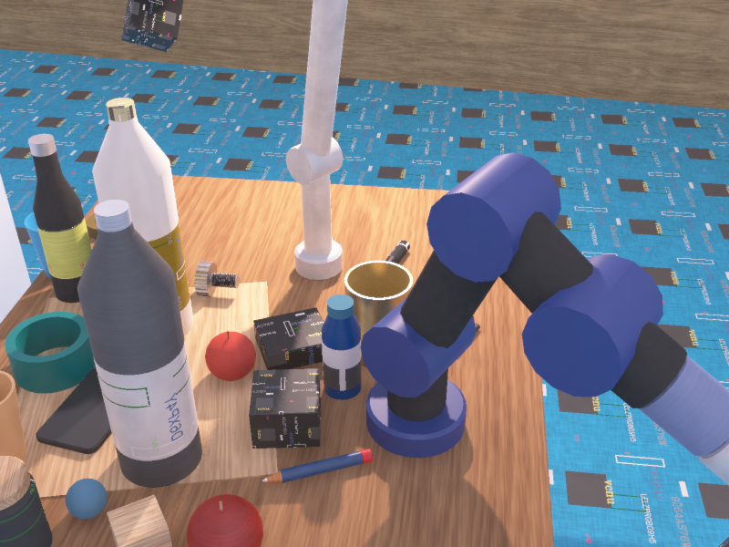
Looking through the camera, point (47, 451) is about 92.1 centimeters away.
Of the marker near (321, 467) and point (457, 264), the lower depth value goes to point (457, 264).
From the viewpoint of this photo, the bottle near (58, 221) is 107.8 centimeters away.
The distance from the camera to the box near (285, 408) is 90.0 centimeters.
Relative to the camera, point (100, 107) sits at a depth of 357.0 centimeters.
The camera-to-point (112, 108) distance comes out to 92.2 centimeters.
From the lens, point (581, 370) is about 67.3 centimeters away.
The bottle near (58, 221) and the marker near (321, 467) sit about 48.0 centimeters from each other.
